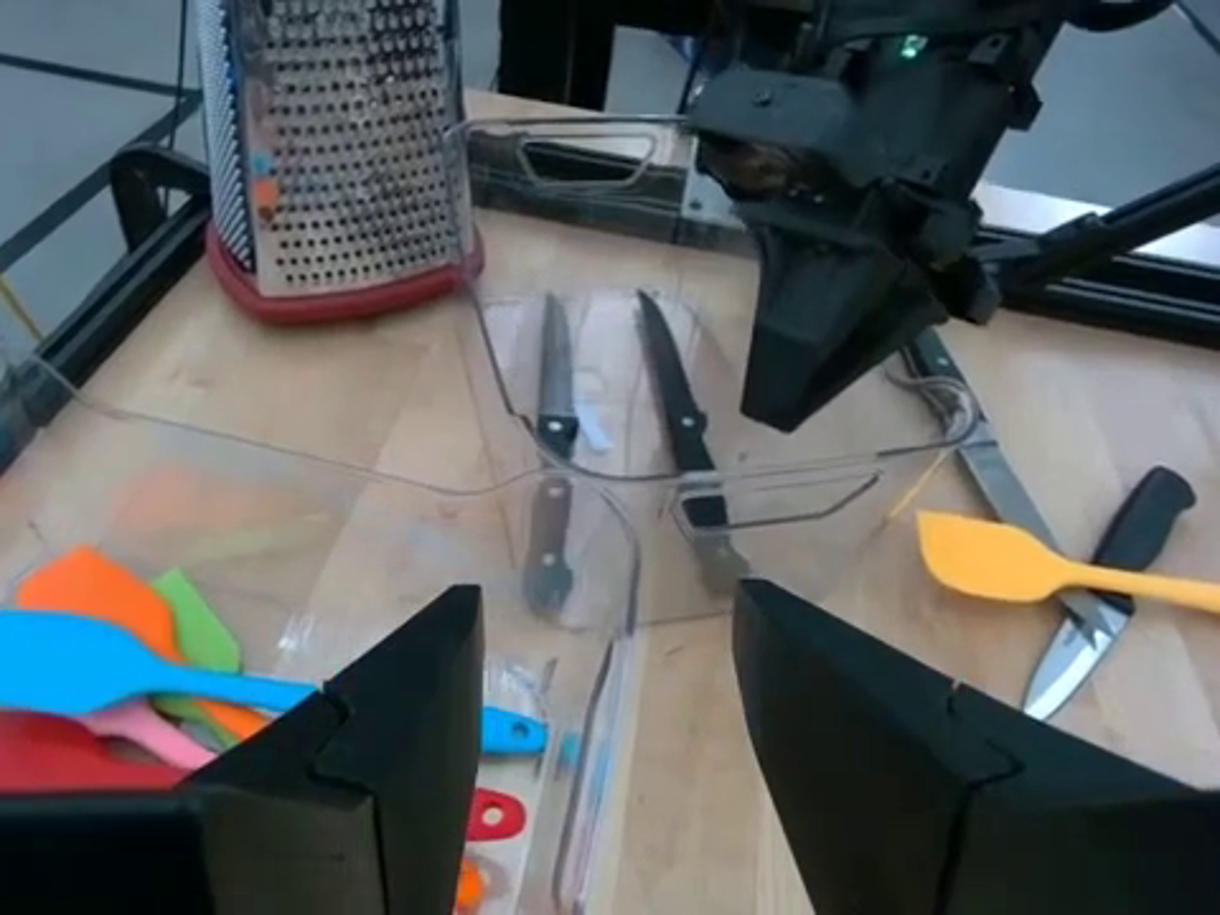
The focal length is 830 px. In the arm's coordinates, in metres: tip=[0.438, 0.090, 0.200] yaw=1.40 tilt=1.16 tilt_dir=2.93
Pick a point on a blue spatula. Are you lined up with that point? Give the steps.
Blue spatula: at (47, 662)
Where the gripper would land if lowered straight down: below the picture
Gap right in the picture ≈ -0.162 m
Gap up in the picture ≈ 0.093 m
Picture right, in the arm's axes = (cos(yaw), sin(yaw)) = (cos(1.40), sin(1.40)) = (0.170, 0.985)
Picture up, in the arm's axes = (-sin(yaw), cos(yaw)) = (-0.985, 0.170)
Move = gap right · picture right + gap up · picture up = -0.162 · (0.170, 0.985) + 0.093 · (-0.985, 0.170) = (-0.119, -0.144) m
Target = tip + move = (0.438, 0.090) + (-0.119, -0.144) = (0.319, -0.054) m
Length of the move = √((-0.119)² + (-0.144)²) = 0.187 m
Lined up (within 0.02 m)? 0.187 ≥ 0.02, so no
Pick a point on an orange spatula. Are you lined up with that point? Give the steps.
Orange spatula: at (989, 560)
Where the gripper would land if lowered straight down: below the picture
Gap right in the picture ≈ 0.208 m
Gap up in the picture ≈ 0.166 m
Picture right, in the arm's axes = (cos(yaw), sin(yaw)) = (cos(1.40), sin(1.40)) = (0.170, 0.985)
Picture up, in the arm's axes = (-sin(yaw), cos(yaw)) = (-0.985, 0.170)
Move = gap right · picture right + gap up · picture up = 0.208 · (0.170, 0.985) + 0.166 · (-0.985, 0.170) = (-0.128, 0.233) m
Target = tip + move = (0.438, 0.090) + (-0.128, 0.233) = (0.310, 0.323) m
Length of the move = √((-0.128)² + 0.233²) = 0.266 m
Lined up (within 0.02 m)? 0.266 ≥ 0.02, so no
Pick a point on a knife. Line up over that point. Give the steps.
Knife: at (1142, 522)
Where the gripper would land if lowered straight down: below the picture
Gap right in the picture ≈ 0.301 m
Gap up in the picture ≈ 0.199 m
Picture right, in the arm's axes = (cos(yaw), sin(yaw)) = (cos(1.40), sin(1.40)) = (0.170, 0.985)
Picture up, in the arm's axes = (-sin(yaw), cos(yaw)) = (-0.985, 0.170)
Move = gap right · picture right + gap up · picture up = 0.301 · (0.170, 0.985) + 0.199 · (-0.985, 0.170) = (-0.145, 0.330) m
Target = tip + move = (0.438, 0.090) + (-0.145, 0.330) = (0.293, 0.420) m
Length of the move = √((-0.145)² + 0.330²) = 0.360 m
Lined up already (within 0.02 m)? 0.360 ≥ 0.02, so no
